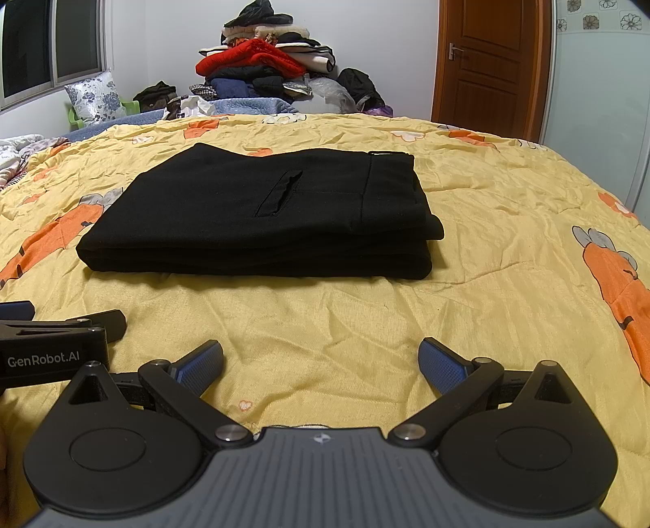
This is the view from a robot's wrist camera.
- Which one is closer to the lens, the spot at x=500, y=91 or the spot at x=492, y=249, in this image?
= spot at x=492, y=249
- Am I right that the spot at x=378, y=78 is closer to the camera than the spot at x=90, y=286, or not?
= no
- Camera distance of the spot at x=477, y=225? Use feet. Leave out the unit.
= 0.8
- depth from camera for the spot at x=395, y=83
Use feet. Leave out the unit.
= 6.6
